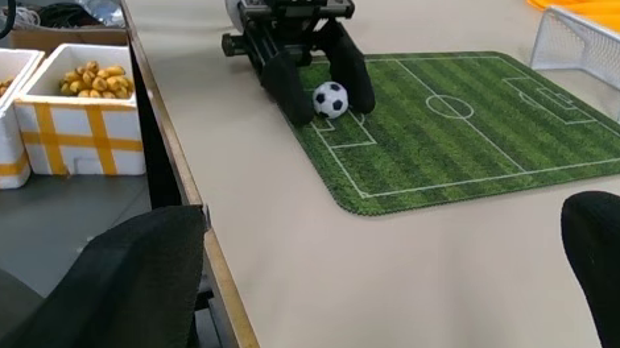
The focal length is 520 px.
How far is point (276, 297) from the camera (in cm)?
20.5
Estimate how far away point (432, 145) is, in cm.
32.3
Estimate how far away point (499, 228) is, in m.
0.26
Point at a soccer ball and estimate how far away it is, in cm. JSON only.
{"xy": [329, 98], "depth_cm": 32.8}
